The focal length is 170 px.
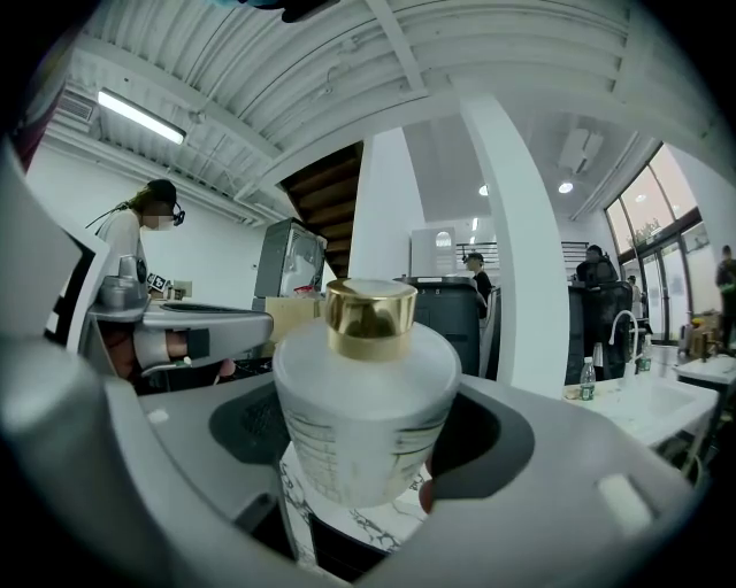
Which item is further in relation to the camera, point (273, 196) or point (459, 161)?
point (459, 161)

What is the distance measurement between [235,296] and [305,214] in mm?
1880

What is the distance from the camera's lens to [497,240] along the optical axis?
0.712m

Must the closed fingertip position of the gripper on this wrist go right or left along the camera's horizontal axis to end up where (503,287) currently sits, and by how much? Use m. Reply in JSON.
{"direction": "right", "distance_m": 0.604}

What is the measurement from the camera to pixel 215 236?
2.287 m

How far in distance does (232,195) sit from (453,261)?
3537mm

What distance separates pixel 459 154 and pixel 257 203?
441.6 cm

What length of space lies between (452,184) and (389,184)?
152.24 inches

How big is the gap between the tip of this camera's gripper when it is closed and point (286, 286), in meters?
1.617

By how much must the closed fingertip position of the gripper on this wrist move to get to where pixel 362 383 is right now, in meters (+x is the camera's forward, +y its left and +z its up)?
(-0.056, -0.005, 0.025)

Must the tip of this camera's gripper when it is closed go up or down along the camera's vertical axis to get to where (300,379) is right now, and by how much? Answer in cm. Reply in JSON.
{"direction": "up", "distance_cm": 2.4}

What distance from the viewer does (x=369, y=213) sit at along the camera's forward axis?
1.146m

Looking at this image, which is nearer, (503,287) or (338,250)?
(503,287)

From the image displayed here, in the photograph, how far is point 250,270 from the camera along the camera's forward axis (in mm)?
2853

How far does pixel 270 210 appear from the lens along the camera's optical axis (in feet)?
7.788

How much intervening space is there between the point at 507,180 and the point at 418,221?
213.6 centimetres

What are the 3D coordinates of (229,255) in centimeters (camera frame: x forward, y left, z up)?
(251.5, 239.1, 62.8)

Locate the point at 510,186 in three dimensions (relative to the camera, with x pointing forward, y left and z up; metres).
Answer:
(0.527, -0.572, 0.427)

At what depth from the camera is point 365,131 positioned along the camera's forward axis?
1.172 meters

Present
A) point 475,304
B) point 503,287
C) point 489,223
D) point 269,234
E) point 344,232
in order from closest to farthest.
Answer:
point 503,287
point 475,304
point 269,234
point 344,232
point 489,223

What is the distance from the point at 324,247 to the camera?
6.564 ft

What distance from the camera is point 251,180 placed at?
5.667 feet

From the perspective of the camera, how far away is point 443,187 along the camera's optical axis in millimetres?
4269

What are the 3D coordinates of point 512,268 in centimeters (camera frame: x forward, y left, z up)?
(51.9, -51.4, 8.5)

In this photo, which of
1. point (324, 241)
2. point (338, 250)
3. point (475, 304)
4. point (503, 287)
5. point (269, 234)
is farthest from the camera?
point (338, 250)

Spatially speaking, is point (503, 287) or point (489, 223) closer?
point (503, 287)

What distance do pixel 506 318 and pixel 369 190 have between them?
1140mm
